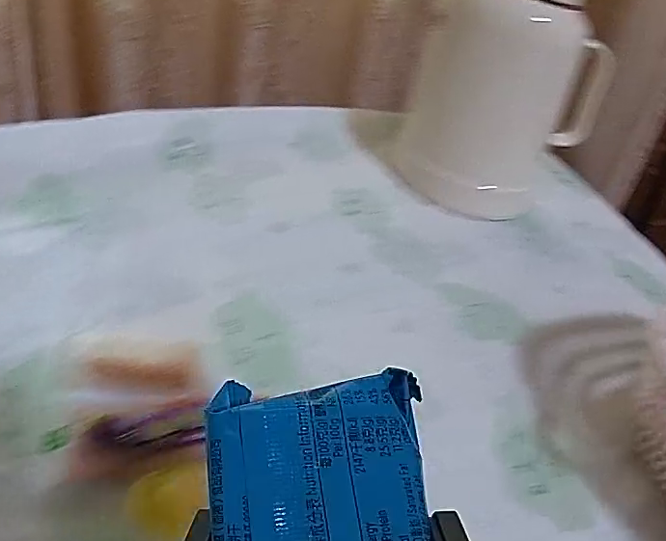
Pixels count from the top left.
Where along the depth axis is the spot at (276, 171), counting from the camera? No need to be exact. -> 47 cm.
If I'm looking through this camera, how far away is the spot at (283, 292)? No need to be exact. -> 35 cm.
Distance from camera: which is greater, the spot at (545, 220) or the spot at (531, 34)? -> The spot at (545, 220).
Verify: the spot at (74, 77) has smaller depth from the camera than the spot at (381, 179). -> No.
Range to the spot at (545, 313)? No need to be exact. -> 39 cm.
